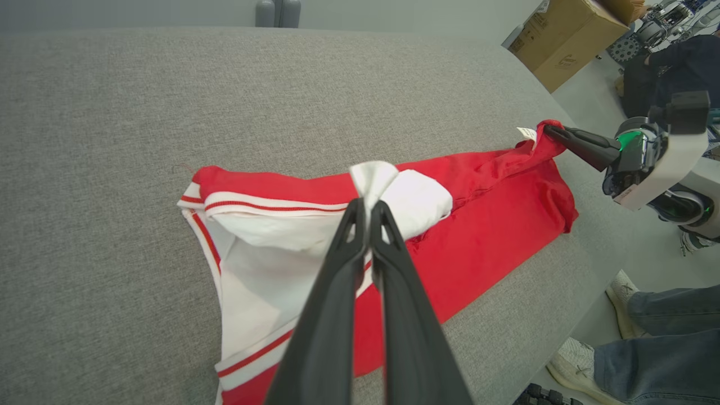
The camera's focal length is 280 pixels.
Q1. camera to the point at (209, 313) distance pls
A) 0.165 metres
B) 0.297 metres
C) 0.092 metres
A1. A)

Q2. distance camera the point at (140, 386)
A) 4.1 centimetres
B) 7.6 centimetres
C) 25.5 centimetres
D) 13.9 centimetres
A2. D)

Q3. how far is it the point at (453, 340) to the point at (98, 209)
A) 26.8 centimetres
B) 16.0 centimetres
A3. A)

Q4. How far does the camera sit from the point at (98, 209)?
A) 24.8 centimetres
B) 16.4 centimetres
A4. B)

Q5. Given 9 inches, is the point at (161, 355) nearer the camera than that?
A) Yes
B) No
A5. A)

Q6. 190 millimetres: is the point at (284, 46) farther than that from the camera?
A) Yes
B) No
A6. A)

